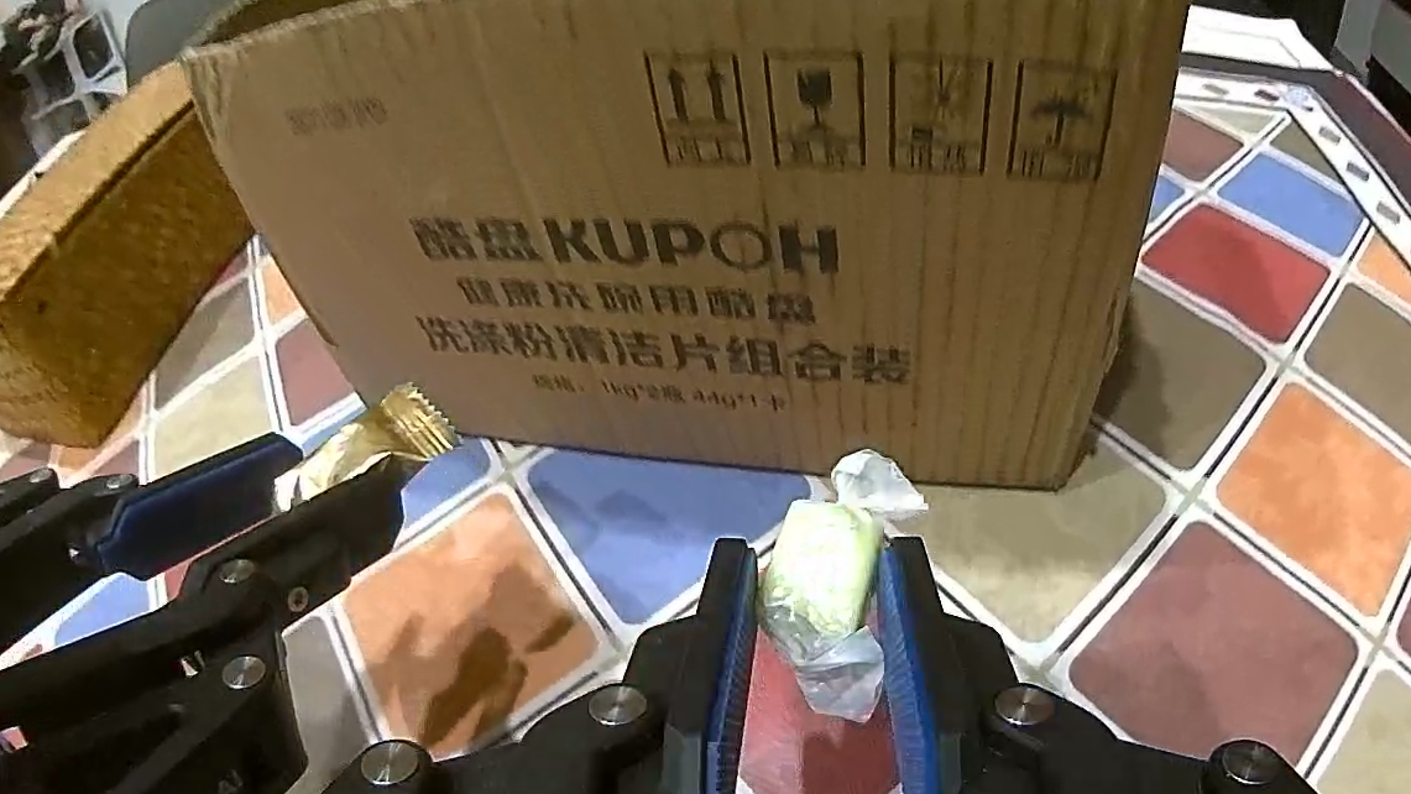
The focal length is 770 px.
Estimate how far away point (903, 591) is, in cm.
10.5
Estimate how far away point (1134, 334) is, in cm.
25.5
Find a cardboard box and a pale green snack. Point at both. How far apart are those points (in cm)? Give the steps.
Cardboard box: pixel (774, 149), depth ≈ 13.6 cm
Pale green snack: pixel (815, 589), depth ≈ 11.7 cm
Gap across the image ≈ 7.5 cm
Depth gap = 13.6 − 11.7 = 1.9 cm
Total distance = √(gap across the image² + depth gap²) = √(7.5² + 1.9²) = 7.7 cm
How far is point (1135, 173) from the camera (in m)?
0.129
